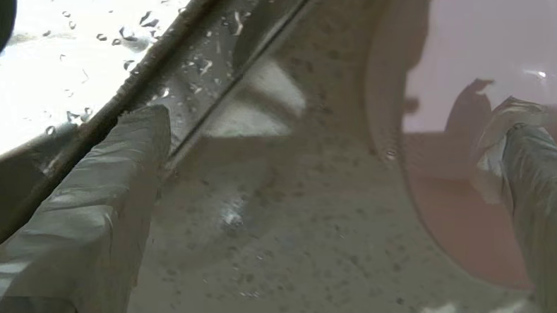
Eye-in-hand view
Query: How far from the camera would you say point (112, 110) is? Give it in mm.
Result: 331 millimetres
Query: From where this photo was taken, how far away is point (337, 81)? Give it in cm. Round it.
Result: 18 centimetres
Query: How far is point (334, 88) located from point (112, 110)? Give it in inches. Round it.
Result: 8 inches
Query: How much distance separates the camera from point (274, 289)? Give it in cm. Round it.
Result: 19 centimetres
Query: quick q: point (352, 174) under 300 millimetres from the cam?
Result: yep
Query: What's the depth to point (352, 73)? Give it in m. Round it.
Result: 0.18 metres
